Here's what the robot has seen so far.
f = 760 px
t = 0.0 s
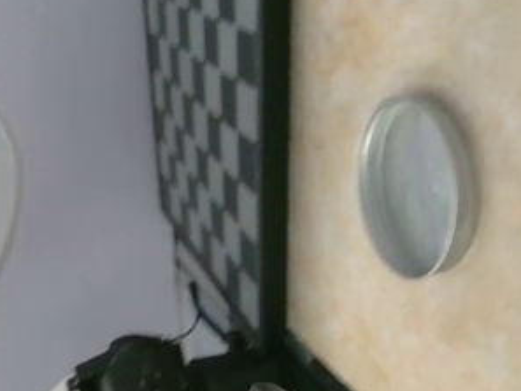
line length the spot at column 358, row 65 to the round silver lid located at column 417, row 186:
3.1 inches
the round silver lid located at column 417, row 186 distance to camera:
15.3 inches
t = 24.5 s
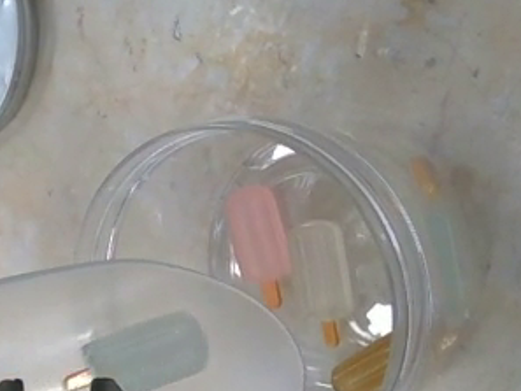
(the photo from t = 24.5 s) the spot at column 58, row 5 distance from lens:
10.3 inches
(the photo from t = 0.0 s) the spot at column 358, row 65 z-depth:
17.0 inches
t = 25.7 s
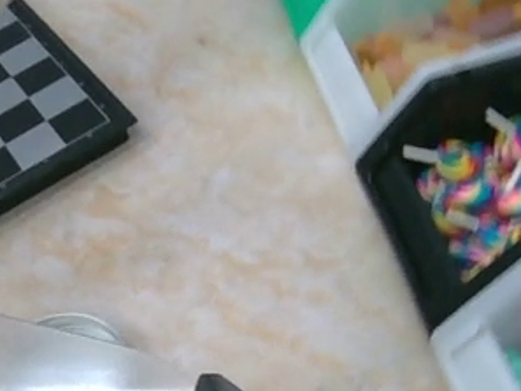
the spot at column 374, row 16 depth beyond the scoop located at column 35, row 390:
12.5 inches
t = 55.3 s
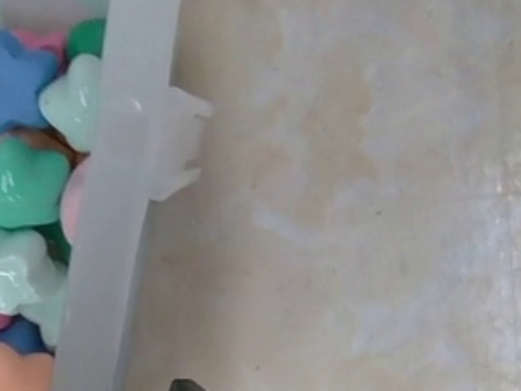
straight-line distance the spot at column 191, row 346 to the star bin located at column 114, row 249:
3.3 inches
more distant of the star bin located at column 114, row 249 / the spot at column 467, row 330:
The spot at column 467, row 330
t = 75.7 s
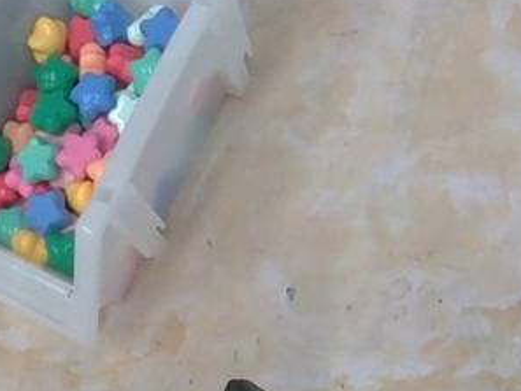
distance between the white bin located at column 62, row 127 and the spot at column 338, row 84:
5.2 inches
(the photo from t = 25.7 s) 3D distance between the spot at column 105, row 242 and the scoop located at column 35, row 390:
11.0 inches
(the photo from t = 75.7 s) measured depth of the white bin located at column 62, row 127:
14.6 inches
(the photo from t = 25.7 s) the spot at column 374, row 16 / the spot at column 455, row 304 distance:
9.0 inches
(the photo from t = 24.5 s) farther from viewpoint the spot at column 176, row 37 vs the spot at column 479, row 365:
The spot at column 176, row 37
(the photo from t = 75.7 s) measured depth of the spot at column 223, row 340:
13.6 inches
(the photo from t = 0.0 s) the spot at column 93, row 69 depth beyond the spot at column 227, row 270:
6.0 inches
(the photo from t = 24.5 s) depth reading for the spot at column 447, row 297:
8.2 inches
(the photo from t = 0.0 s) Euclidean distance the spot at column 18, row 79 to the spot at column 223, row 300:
12.4 inches
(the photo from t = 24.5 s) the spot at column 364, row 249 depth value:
8.6 inches
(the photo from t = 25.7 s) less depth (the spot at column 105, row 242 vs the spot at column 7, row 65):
The spot at column 105, row 242
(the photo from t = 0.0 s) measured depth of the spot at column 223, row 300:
25.8 inches
